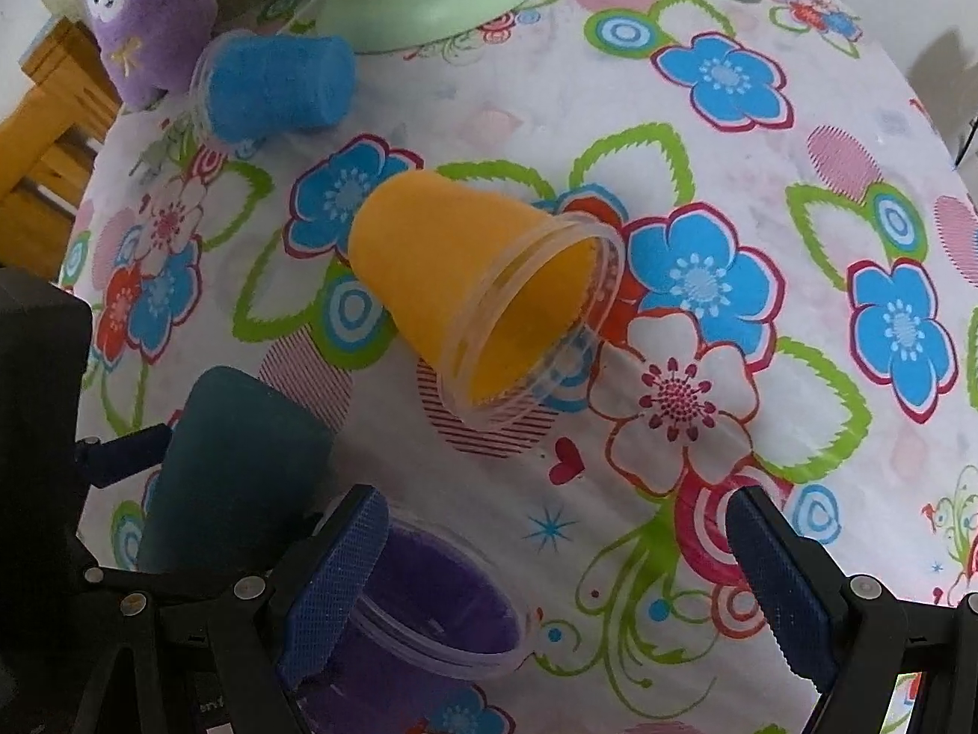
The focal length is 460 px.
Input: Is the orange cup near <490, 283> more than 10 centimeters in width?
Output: No
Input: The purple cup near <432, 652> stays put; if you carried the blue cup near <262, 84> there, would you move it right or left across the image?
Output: right
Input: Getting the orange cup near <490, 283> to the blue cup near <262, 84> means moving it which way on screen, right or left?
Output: left
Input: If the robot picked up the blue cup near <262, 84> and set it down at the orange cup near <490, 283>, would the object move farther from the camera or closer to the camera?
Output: closer
